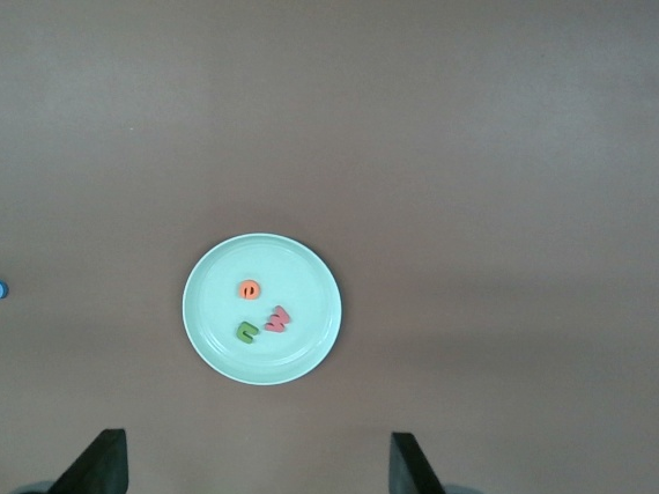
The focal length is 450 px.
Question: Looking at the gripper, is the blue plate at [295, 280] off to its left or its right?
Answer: Right

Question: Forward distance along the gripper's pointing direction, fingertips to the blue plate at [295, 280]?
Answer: About 0.405 meters

